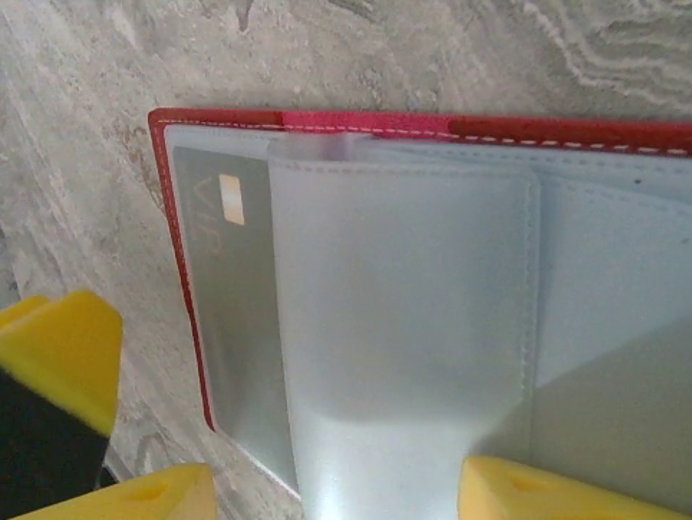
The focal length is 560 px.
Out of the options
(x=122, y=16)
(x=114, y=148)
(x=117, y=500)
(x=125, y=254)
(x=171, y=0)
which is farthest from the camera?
(x=125, y=254)

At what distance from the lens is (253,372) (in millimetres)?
146

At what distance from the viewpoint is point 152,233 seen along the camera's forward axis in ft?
0.65

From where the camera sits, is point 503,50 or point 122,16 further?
point 122,16

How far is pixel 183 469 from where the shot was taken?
0.279 feet

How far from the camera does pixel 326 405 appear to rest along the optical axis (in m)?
0.10

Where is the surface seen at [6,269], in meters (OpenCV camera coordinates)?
(-0.320, 0.009, 0.517)

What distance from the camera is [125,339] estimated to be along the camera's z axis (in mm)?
263

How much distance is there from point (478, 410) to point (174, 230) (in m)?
0.12

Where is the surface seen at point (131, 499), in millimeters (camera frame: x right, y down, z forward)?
(-30, 33, 75)

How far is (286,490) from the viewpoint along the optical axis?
0.554 feet

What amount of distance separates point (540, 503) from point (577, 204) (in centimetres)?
3.9

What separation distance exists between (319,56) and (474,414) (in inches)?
2.77

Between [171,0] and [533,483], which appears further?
[171,0]

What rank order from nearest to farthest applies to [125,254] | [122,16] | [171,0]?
[171,0] < [122,16] < [125,254]

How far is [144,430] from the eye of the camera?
0.931ft

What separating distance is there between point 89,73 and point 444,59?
0.538 ft

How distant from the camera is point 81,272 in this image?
29.3 cm

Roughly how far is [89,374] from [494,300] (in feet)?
0.33

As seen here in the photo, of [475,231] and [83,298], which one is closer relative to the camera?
[475,231]

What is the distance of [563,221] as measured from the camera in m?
0.07

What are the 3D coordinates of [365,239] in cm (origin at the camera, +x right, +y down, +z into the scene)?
(0.3, -0.3, 8.9)

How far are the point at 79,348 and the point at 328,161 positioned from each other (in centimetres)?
8.8
